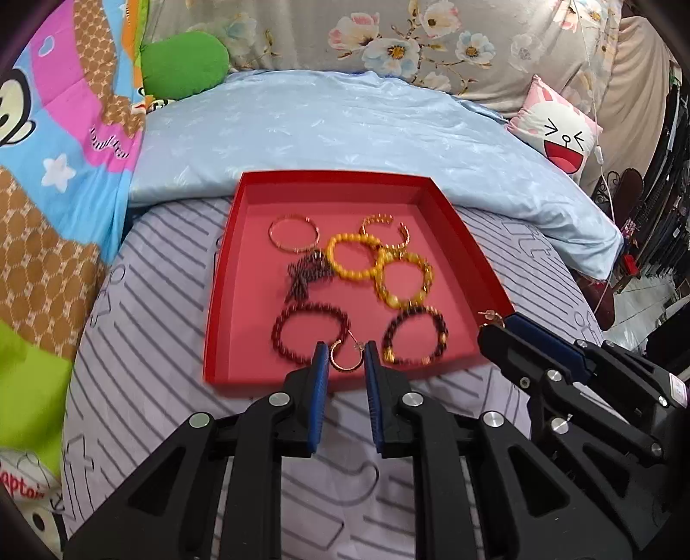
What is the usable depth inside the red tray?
4.4 centimeters.
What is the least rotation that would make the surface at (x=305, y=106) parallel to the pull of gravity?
89°.
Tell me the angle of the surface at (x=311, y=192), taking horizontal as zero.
85°.
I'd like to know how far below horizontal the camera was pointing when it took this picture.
51°.
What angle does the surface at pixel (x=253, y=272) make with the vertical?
89°.
